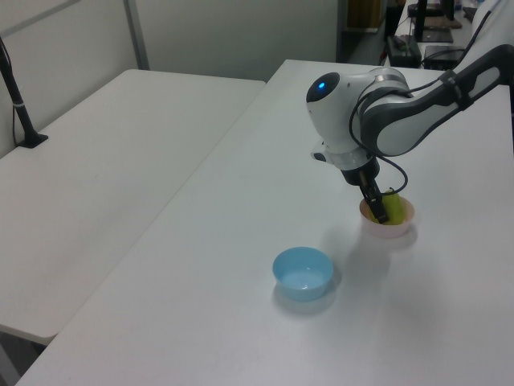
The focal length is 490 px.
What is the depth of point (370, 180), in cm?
96.9
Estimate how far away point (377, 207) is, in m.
0.982
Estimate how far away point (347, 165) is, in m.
0.933
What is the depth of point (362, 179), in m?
0.965
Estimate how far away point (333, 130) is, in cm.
87.5
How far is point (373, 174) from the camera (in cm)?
96.5
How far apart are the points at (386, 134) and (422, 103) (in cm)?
7.1
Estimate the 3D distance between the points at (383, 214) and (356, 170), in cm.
11.8
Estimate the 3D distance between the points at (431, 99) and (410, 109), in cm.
3.4
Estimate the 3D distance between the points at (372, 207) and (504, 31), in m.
0.390
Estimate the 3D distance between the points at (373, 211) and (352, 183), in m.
0.072
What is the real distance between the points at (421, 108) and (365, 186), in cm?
24.9
